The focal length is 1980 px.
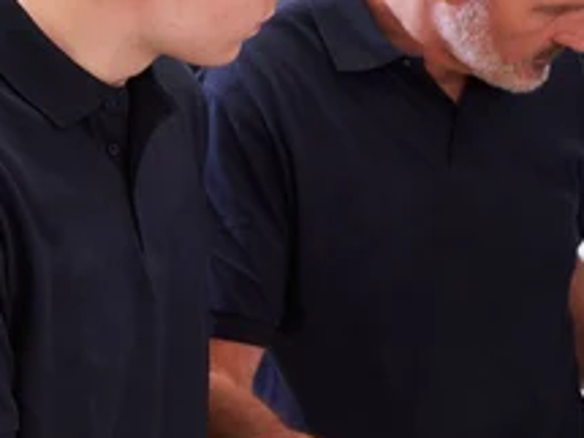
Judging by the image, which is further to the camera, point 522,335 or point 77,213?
point 522,335

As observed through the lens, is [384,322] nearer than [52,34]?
No

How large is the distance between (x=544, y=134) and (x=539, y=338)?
202 millimetres

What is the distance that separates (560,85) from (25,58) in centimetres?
71

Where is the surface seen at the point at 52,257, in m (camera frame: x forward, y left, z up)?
(1.40, 0.17, -0.03)

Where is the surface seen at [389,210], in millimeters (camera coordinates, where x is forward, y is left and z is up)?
(1861, -91, 8)

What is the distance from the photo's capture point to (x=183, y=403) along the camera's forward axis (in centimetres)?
153

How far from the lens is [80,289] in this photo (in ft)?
4.65

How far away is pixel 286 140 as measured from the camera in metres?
1.86

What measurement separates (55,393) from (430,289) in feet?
1.79

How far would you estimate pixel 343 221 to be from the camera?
186cm

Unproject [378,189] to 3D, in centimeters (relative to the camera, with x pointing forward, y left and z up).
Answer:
(186, -8, 3)

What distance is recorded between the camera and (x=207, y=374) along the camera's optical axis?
158 centimetres

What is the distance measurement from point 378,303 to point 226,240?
6.1 inches

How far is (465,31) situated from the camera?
1844 mm

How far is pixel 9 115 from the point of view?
4.64ft

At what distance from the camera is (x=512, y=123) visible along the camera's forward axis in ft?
6.32

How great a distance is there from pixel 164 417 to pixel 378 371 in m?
0.41

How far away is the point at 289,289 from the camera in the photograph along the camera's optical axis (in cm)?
190

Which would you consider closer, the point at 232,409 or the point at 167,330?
the point at 167,330

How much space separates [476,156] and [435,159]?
4 centimetres
